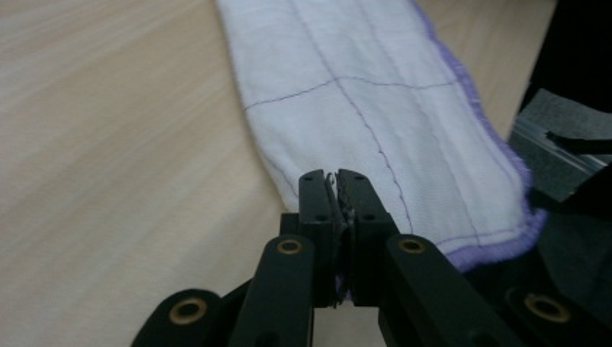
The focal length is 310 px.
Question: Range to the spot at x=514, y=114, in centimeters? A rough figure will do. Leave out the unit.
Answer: 19

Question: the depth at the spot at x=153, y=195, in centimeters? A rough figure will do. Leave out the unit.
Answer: 12

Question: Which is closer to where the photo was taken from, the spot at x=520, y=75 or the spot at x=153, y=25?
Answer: spot at x=153, y=25

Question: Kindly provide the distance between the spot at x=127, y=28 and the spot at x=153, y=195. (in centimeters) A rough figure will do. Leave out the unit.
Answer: 10

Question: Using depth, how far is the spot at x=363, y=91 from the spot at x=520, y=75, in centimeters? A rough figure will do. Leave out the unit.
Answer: 13

